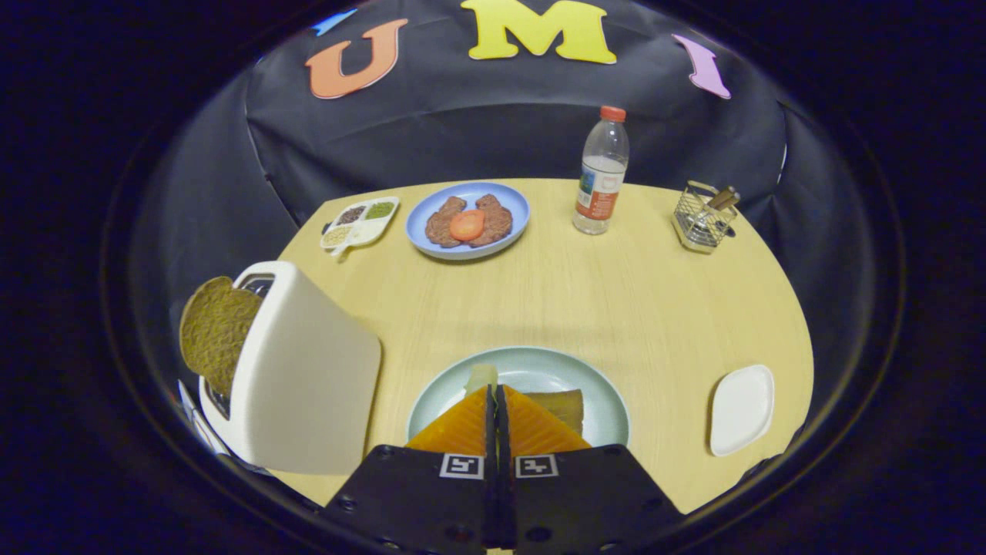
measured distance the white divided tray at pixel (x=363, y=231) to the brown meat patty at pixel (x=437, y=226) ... 6.1 inches
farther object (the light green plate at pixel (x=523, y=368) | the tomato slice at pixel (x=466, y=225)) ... The tomato slice
